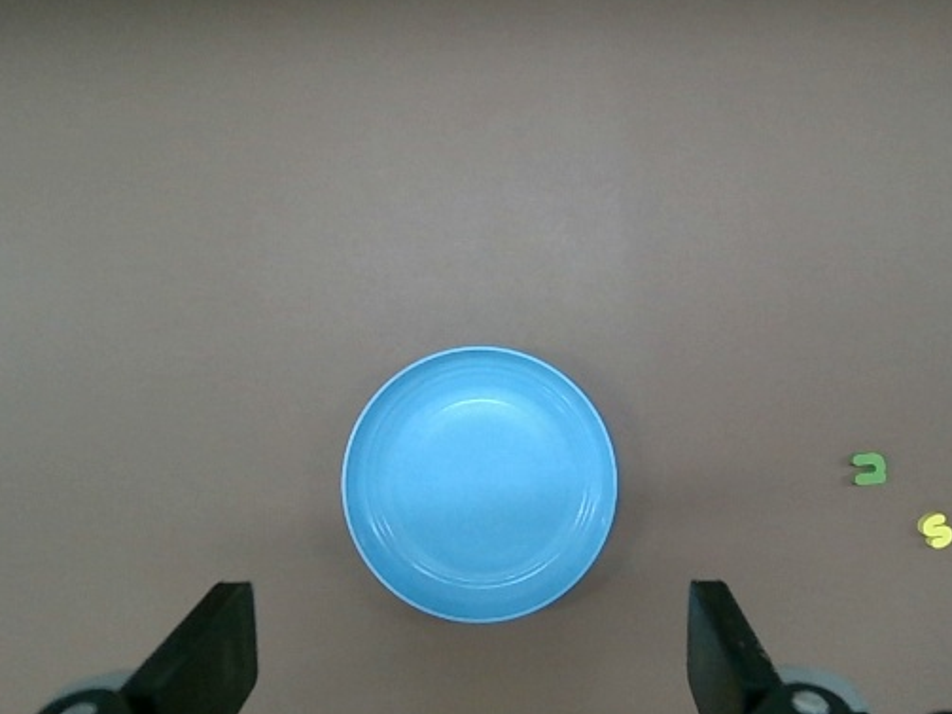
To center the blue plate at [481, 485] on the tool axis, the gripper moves 20 mm left and 95 mm down.
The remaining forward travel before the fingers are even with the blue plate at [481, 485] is 375 mm.
